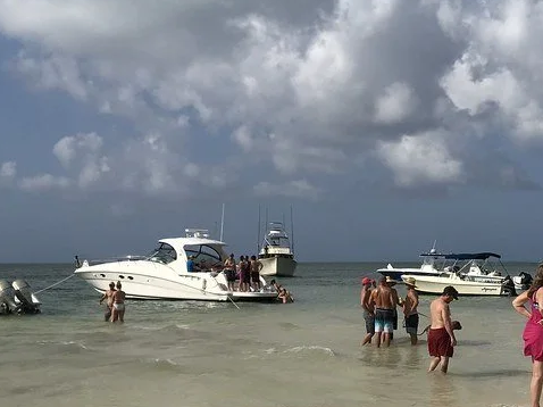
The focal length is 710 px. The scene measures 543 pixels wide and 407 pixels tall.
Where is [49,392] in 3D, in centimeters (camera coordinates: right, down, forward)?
(-355, 307, 1163)

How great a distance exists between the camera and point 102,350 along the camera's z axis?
17379 millimetres

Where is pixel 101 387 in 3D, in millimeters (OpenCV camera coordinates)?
(-2830, 3104, 12045)

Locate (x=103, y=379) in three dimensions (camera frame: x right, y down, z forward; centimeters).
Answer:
(-298, 318, 1288)

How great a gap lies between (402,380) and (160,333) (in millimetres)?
11128

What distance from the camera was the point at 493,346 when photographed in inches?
654

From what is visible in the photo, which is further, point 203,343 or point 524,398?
point 203,343

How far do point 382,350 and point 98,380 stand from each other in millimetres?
6289

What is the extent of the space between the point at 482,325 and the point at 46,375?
13.8m

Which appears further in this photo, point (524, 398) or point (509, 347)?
point (509, 347)

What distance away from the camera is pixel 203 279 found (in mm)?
32488

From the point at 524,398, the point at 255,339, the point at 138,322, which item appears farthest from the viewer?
the point at 138,322

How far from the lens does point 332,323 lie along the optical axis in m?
23.9

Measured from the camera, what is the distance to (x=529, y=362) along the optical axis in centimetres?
1376

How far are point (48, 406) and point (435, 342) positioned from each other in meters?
6.42

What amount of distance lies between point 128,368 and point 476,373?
6729 mm

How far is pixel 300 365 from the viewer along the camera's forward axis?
13934mm

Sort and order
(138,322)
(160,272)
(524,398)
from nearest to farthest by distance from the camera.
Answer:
(524,398), (138,322), (160,272)

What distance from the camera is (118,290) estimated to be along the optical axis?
25.6 meters

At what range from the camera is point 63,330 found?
23.0 meters

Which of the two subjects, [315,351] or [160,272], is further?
[160,272]

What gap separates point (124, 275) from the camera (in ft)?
116

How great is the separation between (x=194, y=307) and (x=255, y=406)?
21901 mm
